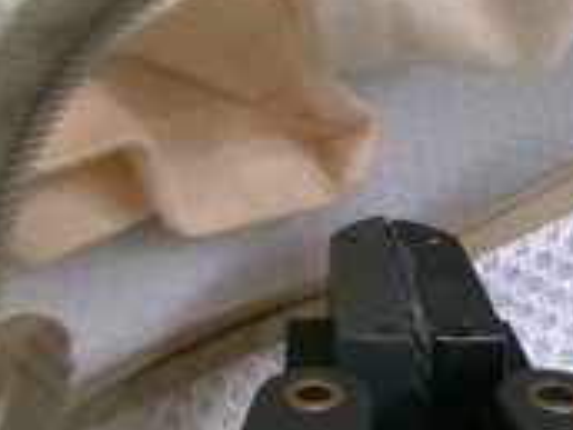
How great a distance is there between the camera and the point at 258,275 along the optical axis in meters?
0.158

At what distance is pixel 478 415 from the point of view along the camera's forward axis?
0.082 m

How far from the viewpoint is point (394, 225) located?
0.120m

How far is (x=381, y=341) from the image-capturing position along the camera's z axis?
3.19 inches

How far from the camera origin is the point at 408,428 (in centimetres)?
8.2

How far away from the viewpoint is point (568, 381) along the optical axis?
7.5 cm
